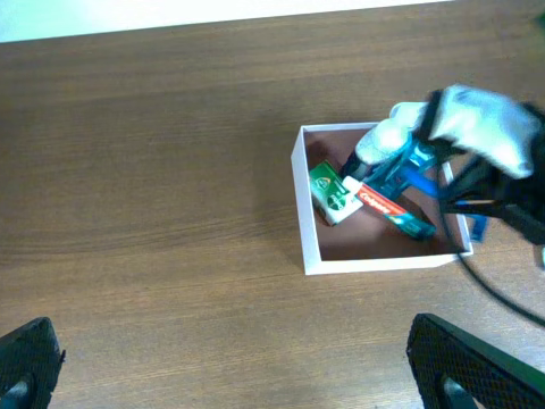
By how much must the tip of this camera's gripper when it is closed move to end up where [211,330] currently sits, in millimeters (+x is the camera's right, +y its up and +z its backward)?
(-74, -138, -404)

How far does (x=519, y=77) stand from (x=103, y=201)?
747 mm

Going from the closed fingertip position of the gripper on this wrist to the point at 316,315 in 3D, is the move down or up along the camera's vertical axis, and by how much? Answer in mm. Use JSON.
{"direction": "down", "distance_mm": 120}

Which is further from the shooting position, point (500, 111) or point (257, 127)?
point (257, 127)

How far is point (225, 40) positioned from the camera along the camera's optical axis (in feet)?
2.200

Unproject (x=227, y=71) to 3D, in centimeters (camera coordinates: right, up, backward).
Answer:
(-8.1, 23.6, -64.7)

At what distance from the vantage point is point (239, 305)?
1.688ft

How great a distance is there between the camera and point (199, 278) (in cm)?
52.1

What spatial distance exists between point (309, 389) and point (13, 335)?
0.476m

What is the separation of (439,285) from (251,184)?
312mm

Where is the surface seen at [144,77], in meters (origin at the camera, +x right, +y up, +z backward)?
(-0.225, 0.222, -0.629)

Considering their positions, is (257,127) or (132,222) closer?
(132,222)

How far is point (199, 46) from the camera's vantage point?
66.2 cm

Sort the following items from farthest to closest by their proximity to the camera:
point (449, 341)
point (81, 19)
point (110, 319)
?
1. point (81, 19)
2. point (110, 319)
3. point (449, 341)

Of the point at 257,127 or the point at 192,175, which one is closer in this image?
the point at 192,175

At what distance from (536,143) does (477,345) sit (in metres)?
0.267

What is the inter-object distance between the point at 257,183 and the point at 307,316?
0.211 meters

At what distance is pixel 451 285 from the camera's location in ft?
1.813

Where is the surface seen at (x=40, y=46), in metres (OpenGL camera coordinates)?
(-0.425, 0.290, -0.634)

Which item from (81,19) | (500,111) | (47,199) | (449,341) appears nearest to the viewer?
(449,341)

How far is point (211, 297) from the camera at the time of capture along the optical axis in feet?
1.688

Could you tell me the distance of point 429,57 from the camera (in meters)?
0.694

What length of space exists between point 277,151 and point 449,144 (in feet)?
1.098

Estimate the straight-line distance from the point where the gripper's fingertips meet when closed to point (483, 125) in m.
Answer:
0.276

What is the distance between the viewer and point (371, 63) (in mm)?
679

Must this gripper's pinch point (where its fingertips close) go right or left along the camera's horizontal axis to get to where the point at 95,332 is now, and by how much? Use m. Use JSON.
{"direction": "left", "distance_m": 0.232}

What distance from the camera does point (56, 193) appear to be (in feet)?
1.783
